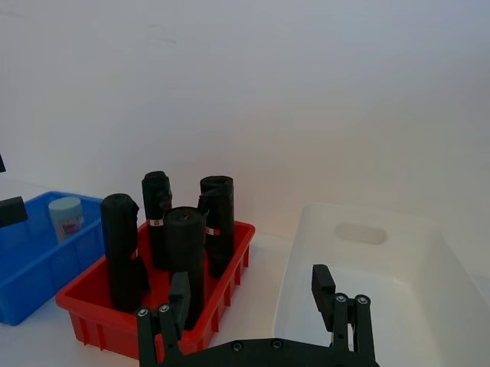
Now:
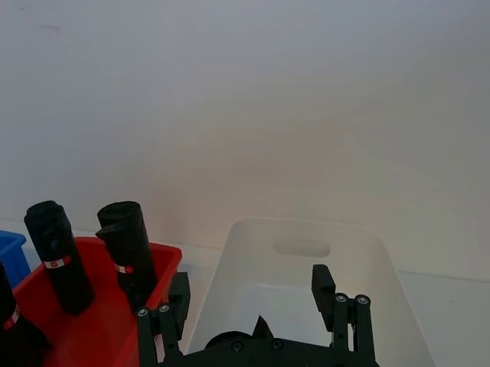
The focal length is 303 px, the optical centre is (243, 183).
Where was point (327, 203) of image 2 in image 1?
[384, 200]
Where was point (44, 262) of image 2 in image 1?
[149, 220]
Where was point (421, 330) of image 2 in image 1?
[477, 291]
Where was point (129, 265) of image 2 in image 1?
[217, 228]
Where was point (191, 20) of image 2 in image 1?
[284, 37]
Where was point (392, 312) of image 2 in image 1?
[448, 286]
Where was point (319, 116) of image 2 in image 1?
[384, 121]
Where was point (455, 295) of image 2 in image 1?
out of view
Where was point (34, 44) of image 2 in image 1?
[153, 53]
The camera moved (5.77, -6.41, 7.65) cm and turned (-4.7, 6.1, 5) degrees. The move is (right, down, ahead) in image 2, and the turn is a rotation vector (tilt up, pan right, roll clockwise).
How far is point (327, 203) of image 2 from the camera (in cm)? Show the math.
Same point in image 1: (384, 200)
Lens distortion: small
Corrected for the turn = (384, 200) rotated by (4.7, -6.1, -5) degrees = (346, 164)
Shift in y = 164 - 203 = -39 px
Pixels from centre = 164 - 183 = -19 px
Depth = (focal length * move down - pixels from centre * move ahead) / shift = (303 * (-6.41) - (-19) * 7.65) / (-39) = (-1942.23 - (-145.35)) / (-39) = -1796.88 / (-39) = 46.1 cm
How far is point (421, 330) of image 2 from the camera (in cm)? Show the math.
Same point in image 1: (477, 291)
Lens distortion: small
Corrected for the turn = (477, 291) rotated by (4.7, -6.1, -5) degrees = (431, 240)
Shift in y = 240 - 330 = -90 px
Pixels from centre = 240 - 183 = 57 px
Depth = (focal length * move down - pixels from centre * move ahead) / shift = (303 * (-6.41) - 57 * 7.65) / (-90) = (-1942.23 - 436.05) / (-90) = -2378.28 / (-90) = 26.4 cm
